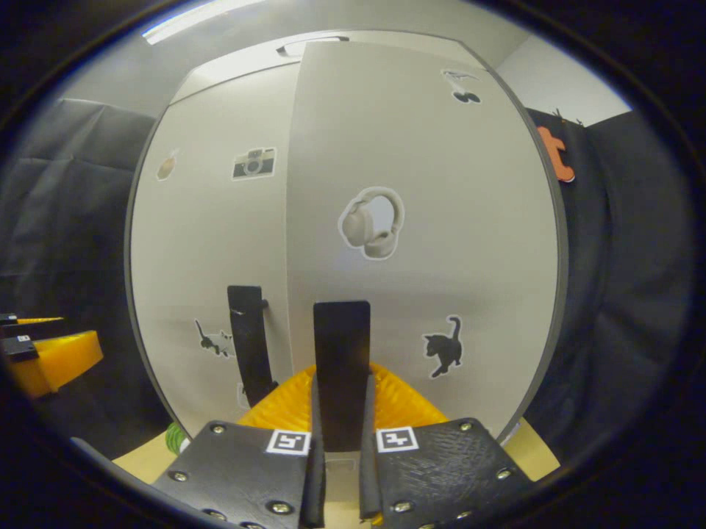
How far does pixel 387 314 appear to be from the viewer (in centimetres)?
19.2

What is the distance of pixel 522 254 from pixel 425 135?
15.5cm

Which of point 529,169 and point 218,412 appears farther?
point 218,412

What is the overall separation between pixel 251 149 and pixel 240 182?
0.144 feet

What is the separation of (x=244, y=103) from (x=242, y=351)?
31.7 cm

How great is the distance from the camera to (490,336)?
191 millimetres

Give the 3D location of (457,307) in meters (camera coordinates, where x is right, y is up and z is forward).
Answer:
(0.091, -0.042, 0.190)

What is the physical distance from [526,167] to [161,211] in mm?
419

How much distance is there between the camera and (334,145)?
7.33 inches

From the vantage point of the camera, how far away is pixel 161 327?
219mm

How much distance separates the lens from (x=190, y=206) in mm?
211

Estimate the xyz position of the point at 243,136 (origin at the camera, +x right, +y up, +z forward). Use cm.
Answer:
(-11.9, 16.2, 20.5)

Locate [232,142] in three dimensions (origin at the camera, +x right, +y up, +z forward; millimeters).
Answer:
(-133, 157, 206)

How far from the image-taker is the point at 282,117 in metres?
0.201

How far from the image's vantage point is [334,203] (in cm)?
18.9

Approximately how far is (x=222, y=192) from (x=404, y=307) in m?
0.218

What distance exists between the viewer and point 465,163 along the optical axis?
7.15 inches

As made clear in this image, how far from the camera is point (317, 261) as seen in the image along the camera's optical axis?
0.192 meters

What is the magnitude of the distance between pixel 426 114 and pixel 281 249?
8.13 inches

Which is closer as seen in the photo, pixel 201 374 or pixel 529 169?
pixel 529 169
